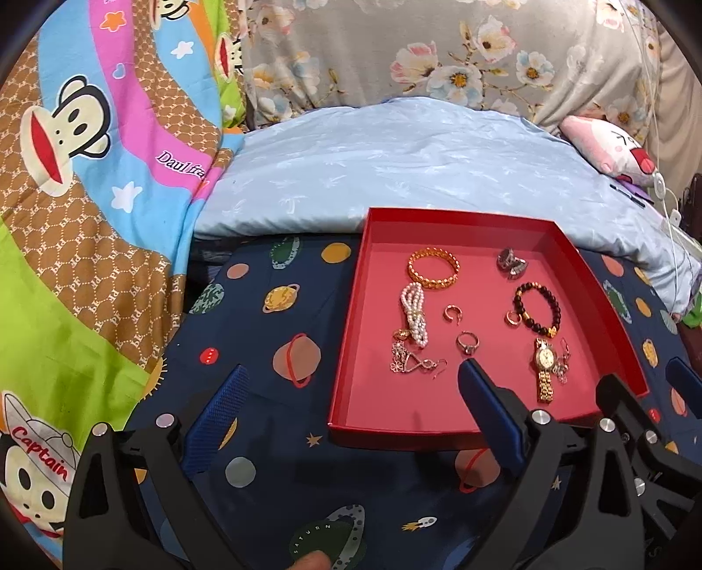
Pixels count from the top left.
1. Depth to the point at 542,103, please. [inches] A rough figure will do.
around 27in
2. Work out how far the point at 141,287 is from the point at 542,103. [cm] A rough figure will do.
around 132cm
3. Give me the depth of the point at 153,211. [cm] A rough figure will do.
around 32cm
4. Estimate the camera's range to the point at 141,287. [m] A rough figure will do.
around 0.28m
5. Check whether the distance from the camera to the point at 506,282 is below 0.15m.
nope
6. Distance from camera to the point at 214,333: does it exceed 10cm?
yep
